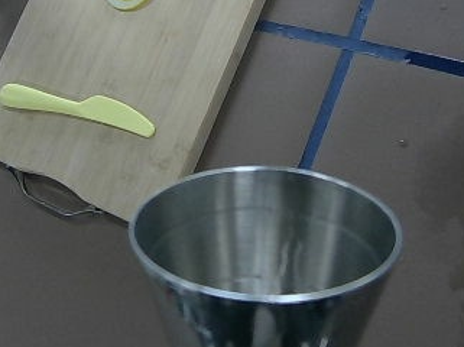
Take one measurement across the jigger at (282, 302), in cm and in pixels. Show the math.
Actual size: about 5.6 cm
Endpoints: (156, 302), (375, 302)
Size in pixels = 375 - 156 = 219 px
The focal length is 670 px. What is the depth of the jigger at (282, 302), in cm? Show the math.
Distance from the camera = focal length * actual size / size in pixels = 670 * 5.6 / 219 = 17.1 cm
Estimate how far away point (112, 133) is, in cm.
56.4
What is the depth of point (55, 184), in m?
0.588
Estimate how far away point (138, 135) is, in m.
0.551
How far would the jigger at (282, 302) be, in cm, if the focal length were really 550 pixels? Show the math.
Distance from the camera = focal length * actual size / size in pixels = 550 * 5.6 / 219 = 14.1 cm
